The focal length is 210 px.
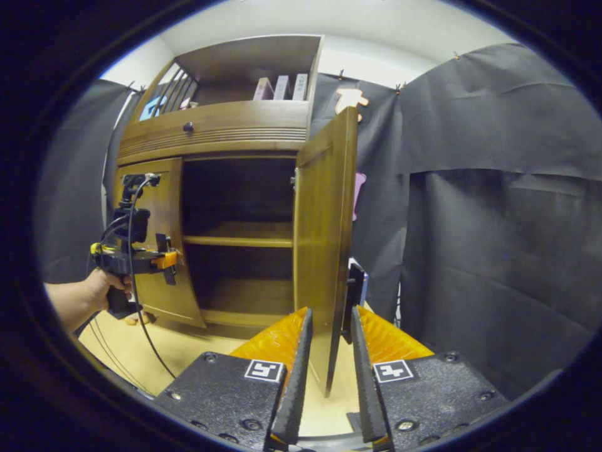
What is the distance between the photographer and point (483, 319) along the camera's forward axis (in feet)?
1.22

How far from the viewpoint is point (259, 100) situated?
0.40m

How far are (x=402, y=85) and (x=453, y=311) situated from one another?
5.093 ft

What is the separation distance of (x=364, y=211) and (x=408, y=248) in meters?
0.33

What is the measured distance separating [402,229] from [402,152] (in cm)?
50.3

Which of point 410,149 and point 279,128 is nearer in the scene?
point 279,128

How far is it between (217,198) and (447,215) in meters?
0.87

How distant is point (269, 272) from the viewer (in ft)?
2.80

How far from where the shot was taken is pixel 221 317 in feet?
1.79

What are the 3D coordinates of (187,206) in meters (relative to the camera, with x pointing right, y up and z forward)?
(-0.465, 0.092, 0.728)

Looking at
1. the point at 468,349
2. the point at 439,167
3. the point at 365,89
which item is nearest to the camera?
the point at 468,349

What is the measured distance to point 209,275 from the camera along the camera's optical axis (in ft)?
2.66

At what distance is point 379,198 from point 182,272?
998 millimetres

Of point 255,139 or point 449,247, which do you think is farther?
point 449,247

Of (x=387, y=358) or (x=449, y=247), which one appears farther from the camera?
(x=449, y=247)

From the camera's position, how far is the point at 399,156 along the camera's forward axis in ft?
3.27

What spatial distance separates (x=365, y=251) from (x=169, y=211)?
3.218ft

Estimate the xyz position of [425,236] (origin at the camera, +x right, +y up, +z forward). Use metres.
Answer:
(0.547, -0.050, 0.768)

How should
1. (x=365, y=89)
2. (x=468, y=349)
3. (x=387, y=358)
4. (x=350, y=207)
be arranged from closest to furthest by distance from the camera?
(x=387, y=358) < (x=350, y=207) < (x=468, y=349) < (x=365, y=89)

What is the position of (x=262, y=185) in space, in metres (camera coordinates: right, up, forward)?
(-0.146, 0.169, 0.727)

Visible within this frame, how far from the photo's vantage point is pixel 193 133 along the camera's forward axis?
39.6 centimetres

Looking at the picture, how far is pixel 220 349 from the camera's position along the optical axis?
19.39 inches

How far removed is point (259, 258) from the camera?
843mm
